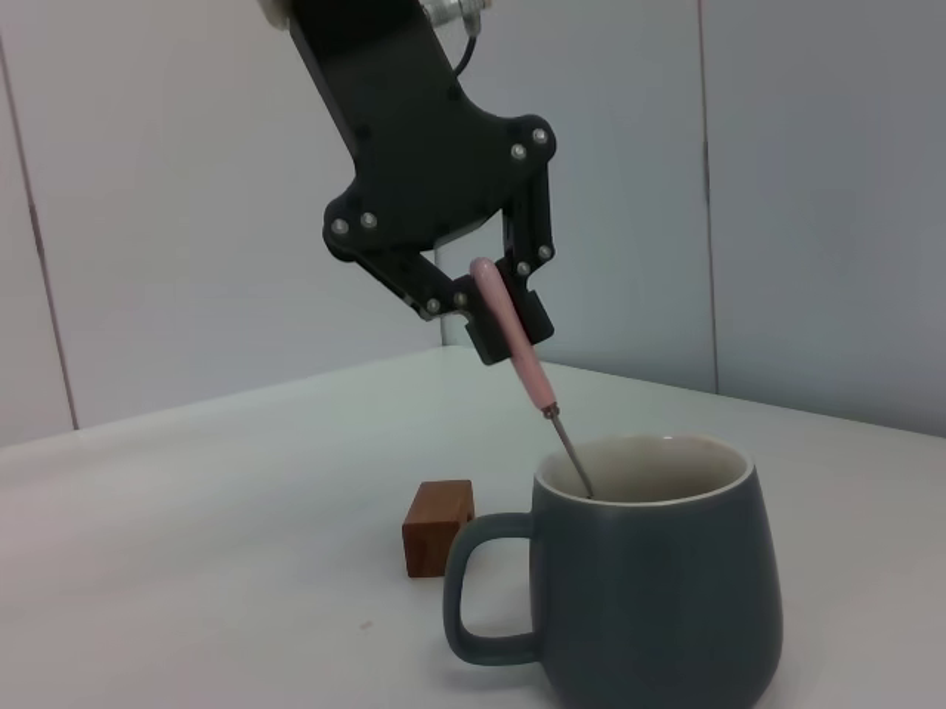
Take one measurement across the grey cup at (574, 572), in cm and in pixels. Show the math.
Physical span ≈ 12.0 cm
Endpoints: (445, 572), (776, 572)
Apparent span = 776 - 445 = 331 px
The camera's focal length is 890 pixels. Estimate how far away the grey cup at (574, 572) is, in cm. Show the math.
Distance from the camera = focal length * physical span / apparent span = 890 * 12.0 / 331 = 32.3 cm
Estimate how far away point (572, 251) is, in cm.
86.1
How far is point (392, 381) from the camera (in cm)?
90.4
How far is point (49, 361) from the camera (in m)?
0.807
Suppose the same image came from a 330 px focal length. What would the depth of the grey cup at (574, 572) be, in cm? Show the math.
Distance from the camera = focal length * physical span / apparent span = 330 * 12.0 / 331 = 12.0 cm
